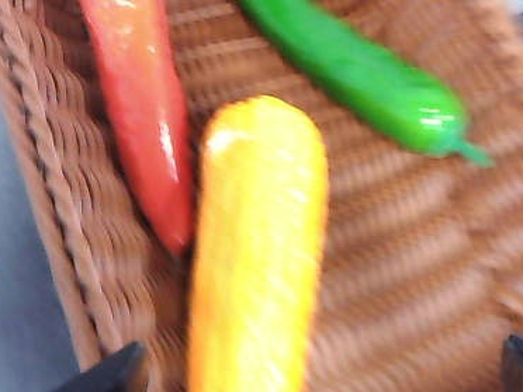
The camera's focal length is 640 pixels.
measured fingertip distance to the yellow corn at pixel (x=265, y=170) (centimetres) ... 12
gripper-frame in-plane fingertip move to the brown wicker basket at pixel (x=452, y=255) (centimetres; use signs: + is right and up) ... (5, -5)
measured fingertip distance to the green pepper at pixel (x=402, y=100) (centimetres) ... 16
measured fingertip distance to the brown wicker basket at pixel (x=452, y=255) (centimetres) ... 17
